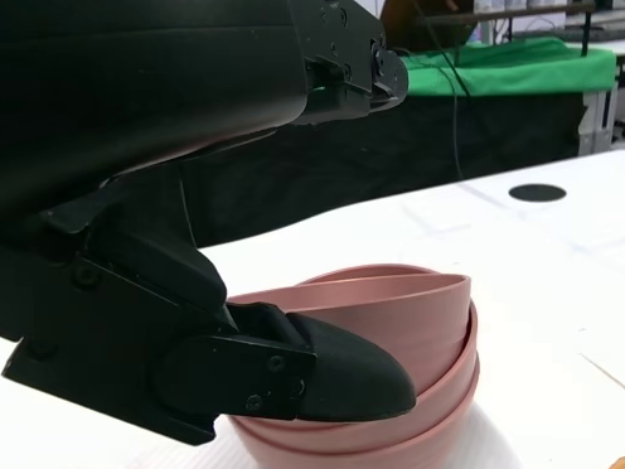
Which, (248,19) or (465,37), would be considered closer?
(248,19)

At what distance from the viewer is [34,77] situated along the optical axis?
5.8cm

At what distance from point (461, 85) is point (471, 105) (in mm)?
40

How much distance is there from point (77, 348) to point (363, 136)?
76.0 cm

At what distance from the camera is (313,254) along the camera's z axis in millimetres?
464

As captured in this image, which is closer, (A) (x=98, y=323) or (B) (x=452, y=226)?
(A) (x=98, y=323)

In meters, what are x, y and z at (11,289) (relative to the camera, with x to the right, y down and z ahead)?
(-0.048, 0.009, 0.079)

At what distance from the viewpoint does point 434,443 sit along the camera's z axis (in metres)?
0.185

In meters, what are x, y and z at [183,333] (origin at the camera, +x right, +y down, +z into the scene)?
(-0.025, 0.019, 0.095)

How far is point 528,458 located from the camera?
230mm

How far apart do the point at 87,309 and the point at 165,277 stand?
1.5 centimetres

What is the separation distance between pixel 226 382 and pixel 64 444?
23.1 centimetres

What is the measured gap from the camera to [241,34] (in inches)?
3.21

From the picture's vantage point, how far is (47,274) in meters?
0.081

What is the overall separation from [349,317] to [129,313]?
79 mm

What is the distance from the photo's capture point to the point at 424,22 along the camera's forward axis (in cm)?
101.1

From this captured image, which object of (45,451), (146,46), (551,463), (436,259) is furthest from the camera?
(436,259)

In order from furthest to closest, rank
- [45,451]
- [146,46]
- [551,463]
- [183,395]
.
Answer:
[45,451], [551,463], [183,395], [146,46]

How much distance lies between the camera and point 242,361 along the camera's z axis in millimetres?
100

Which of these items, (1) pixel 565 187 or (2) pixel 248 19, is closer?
(2) pixel 248 19

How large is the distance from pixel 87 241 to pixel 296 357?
48 mm

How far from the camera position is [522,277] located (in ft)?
1.239

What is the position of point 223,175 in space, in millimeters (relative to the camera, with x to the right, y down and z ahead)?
(-135, -89, 764)
